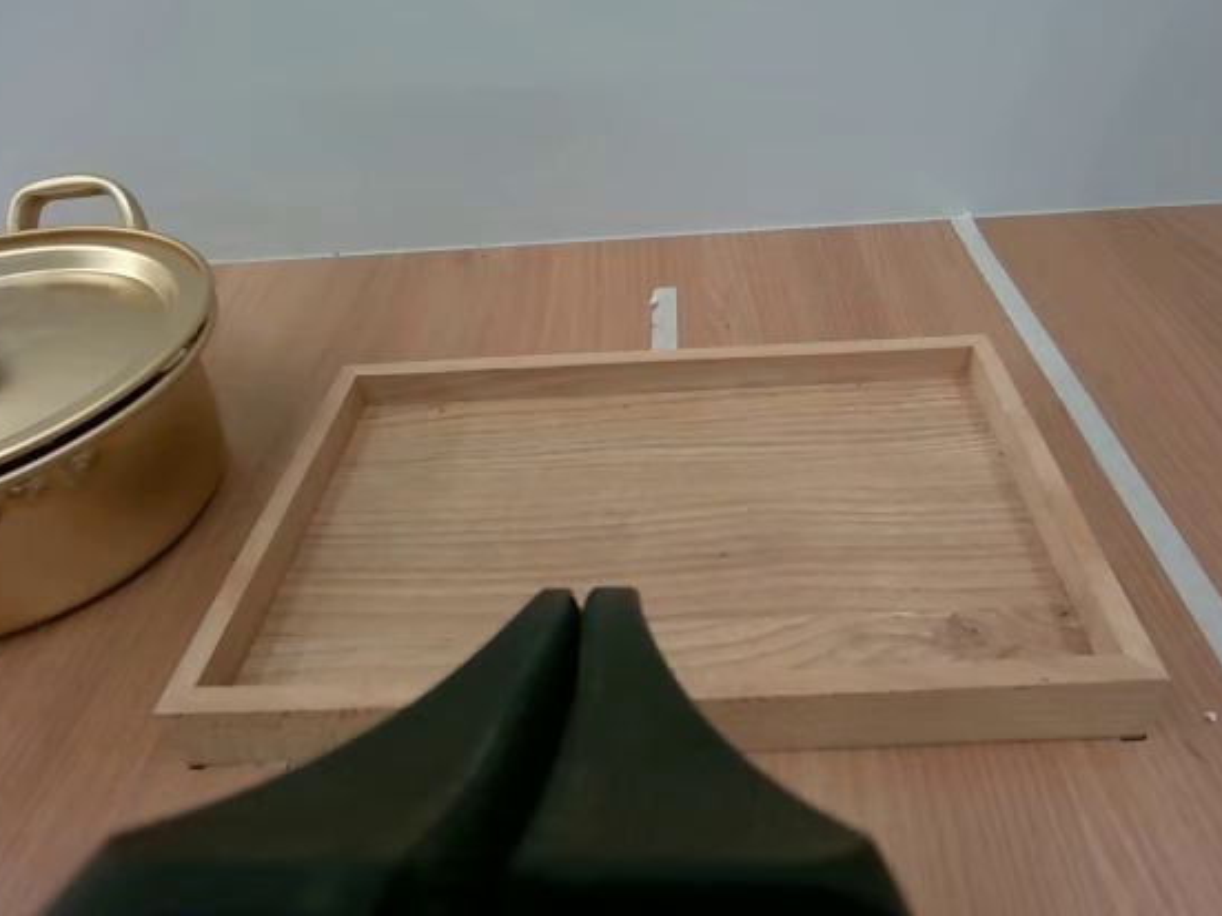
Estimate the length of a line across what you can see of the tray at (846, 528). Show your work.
Physical span ≈ 25.9 cm
Opposite edges: (234, 569), (1090, 534)
Span in pixels = √((1090 - 234)² + (569 - 534)²) = 857 px
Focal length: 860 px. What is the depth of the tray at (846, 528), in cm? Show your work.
Distance = focal length · physical span / span in pixels = 860 · 25.9 / 857 = 26.0 cm
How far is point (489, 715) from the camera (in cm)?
7.6
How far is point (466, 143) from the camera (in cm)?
44.4
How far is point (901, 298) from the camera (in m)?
0.411
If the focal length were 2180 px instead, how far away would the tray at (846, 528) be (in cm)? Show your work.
Distance = focal length · physical span / span in pixels = 2180 · 25.9 / 857 = 65.9 cm
